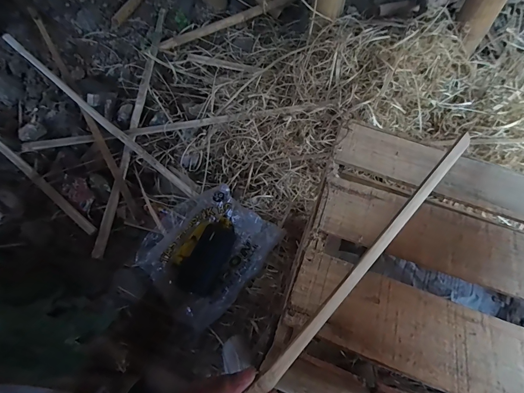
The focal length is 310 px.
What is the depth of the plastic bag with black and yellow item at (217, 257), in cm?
73.0
